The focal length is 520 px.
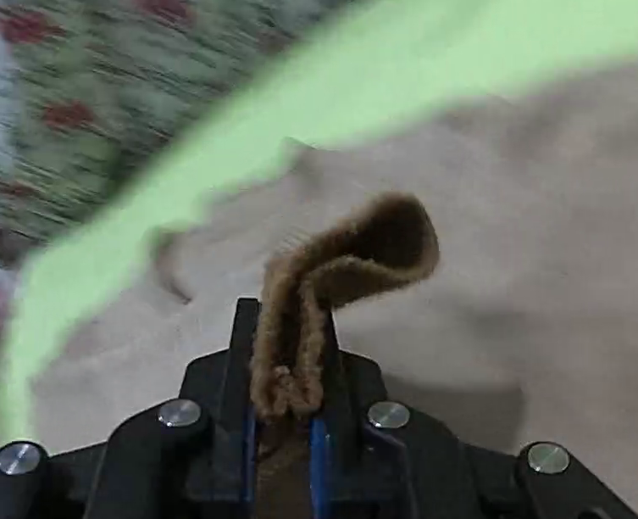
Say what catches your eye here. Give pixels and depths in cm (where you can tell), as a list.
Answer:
- garment [352,253]
- beige cloth [580,231]: 17.7 cm

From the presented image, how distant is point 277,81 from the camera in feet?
1.20

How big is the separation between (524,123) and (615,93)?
42 mm

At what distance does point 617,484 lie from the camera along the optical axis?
0.433 feet

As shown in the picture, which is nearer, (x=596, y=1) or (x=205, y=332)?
(x=596, y=1)

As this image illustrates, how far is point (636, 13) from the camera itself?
193 millimetres

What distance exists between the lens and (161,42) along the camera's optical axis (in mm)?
368

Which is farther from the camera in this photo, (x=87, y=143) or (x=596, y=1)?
(x=87, y=143)

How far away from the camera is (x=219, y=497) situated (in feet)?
0.24

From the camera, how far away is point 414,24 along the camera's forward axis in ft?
0.97

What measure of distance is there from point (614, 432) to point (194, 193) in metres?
0.32

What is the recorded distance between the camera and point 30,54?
352 mm

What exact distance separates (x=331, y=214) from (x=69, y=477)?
0.21m

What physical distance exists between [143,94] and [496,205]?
1.051ft

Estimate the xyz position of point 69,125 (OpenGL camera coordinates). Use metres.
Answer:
(-0.223, 0.116, -0.422)

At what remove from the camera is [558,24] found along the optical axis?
0.22 metres

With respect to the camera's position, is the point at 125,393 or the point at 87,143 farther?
the point at 87,143

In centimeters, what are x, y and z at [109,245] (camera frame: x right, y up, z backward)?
(-19.0, 0.9, -45.5)
